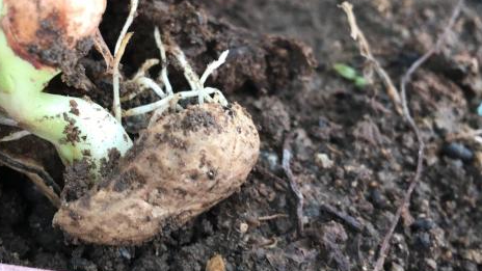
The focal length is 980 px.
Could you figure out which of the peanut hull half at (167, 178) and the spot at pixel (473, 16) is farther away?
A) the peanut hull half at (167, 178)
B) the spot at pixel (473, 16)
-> B)
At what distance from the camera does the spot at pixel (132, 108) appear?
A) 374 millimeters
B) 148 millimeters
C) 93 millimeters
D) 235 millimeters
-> B)
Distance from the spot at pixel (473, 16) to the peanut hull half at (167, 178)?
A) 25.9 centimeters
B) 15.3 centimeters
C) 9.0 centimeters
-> C)
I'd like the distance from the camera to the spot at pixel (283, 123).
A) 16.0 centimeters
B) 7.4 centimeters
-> A)
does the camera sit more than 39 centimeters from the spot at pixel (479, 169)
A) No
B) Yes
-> A)
